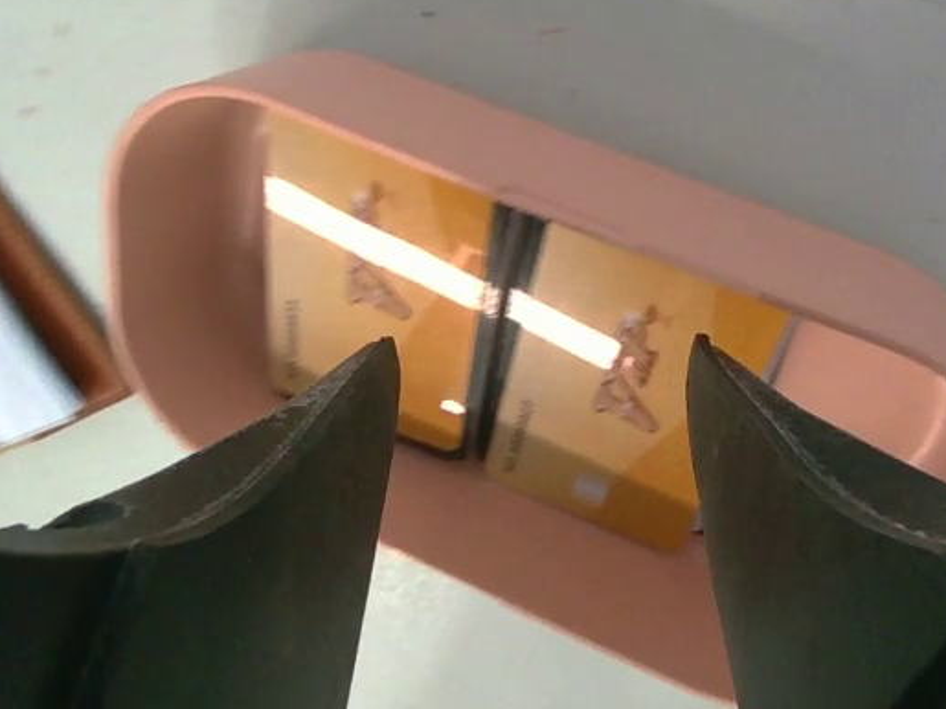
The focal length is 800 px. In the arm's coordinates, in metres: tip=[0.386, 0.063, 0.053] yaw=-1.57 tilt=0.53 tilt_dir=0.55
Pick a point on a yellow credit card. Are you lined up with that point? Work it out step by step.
Yellow credit card: at (377, 226)
Going straight down, the gripper lands at: (579, 292)
Offset right in the picture: about -0.046 m
Offset up in the picture: about 0.012 m
Picture right, in the arm's axes = (cos(yaw), sin(yaw)) = (cos(-1.57), sin(-1.57)) = (0.001, -1.000)
Picture up, in the arm's axes = (-sin(yaw), cos(yaw)) = (1.000, 0.001)
Move = offset right * picture right + offset up * picture up = -0.046 * (0.001, -1.000) + 0.012 * (1.000, 0.001) = (0.012, 0.046) m
Target = tip + move = (0.386, 0.063) + (0.012, 0.046) = (0.398, 0.109) m
Length of the move = sqrt(0.012^2 + 0.046^2) = 0.048 m
Lined up (within 0.02 m)? 0.048 >= 0.02, so no
